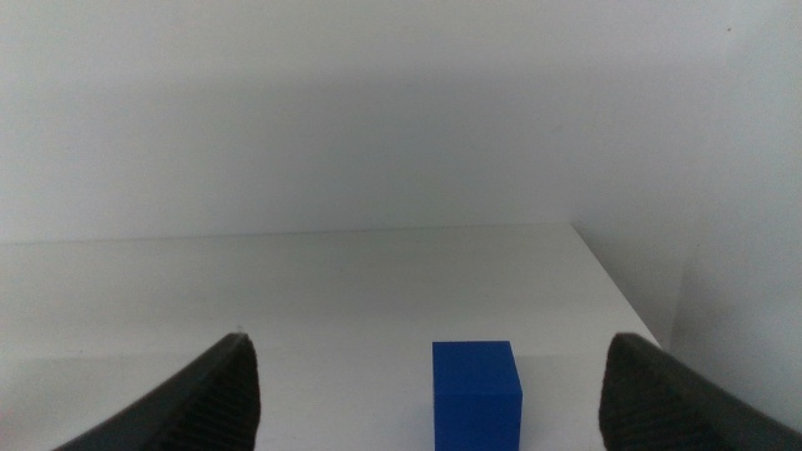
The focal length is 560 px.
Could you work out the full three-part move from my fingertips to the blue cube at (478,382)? 3.8cm right, 12.3cm down, 17.4cm forward
